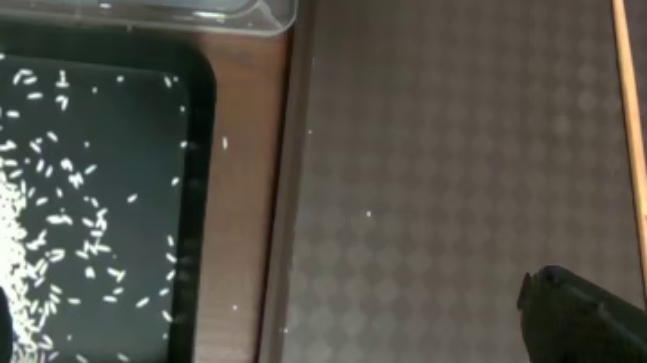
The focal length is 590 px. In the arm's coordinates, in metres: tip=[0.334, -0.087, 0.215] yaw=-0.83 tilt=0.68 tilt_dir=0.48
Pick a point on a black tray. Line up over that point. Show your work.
Black tray: pixel (134, 129)
Going straight down, the gripper lands at: (172, 238)
Error right in the picture ≈ -0.022 m
Error up in the picture ≈ 0.057 m
Picture right, in the arm's axes = (cos(yaw), sin(yaw)) = (cos(-0.83), sin(-0.83)) = (0.675, -0.738)
Picture up, in the arm's axes = (-sin(yaw), cos(yaw)) = (0.738, 0.675)
Move = error right × picture right + error up × picture up = -0.022 × (0.675, -0.738) + 0.057 × (0.738, 0.675) = (0.027, 0.055) m
Target = tip + move = (0.334, -0.087) + (0.027, 0.055) = (0.361, -0.032) m
Distance to move = √(0.027² + 0.055²) = 0.061 m
Already lined up (within 0.02 m)? 0.061 ≥ 0.02, so no
